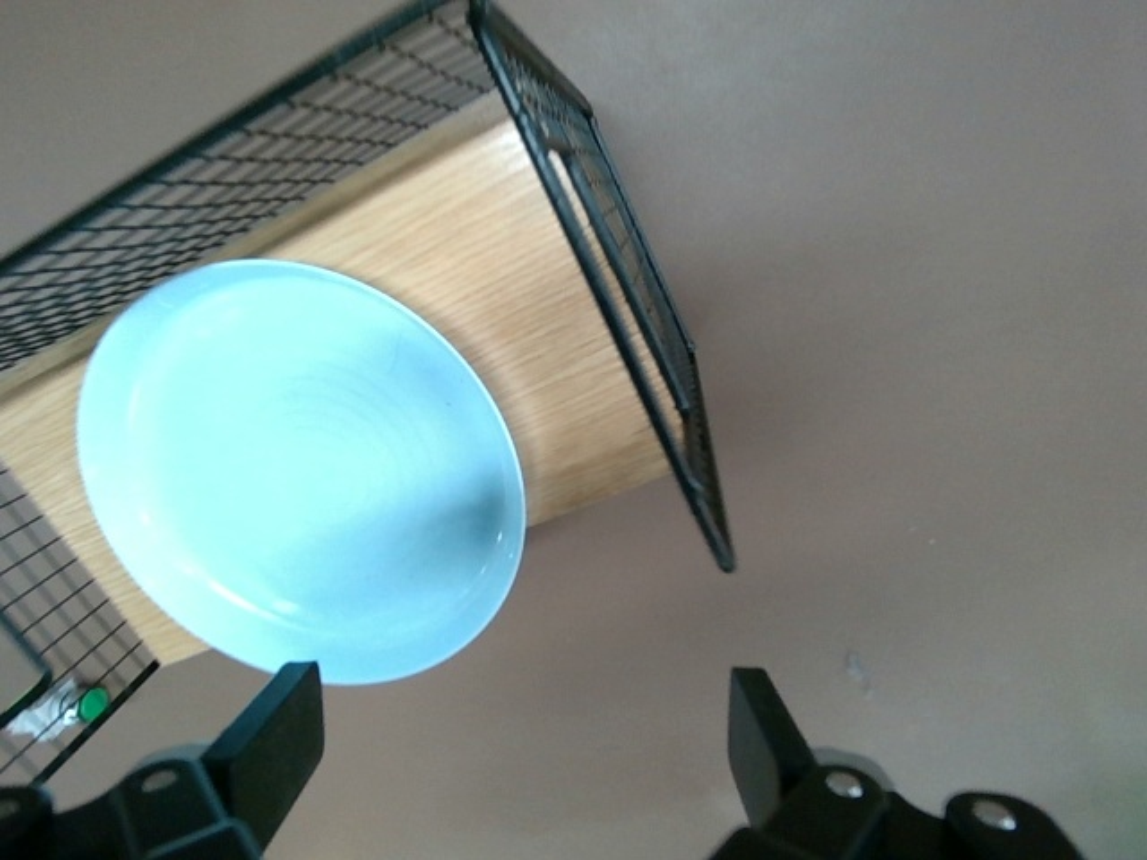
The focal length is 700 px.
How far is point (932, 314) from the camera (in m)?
0.397
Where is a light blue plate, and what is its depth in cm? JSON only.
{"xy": [300, 470], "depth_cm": 29.3}
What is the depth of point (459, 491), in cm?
28.6
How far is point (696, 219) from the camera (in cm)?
39.3
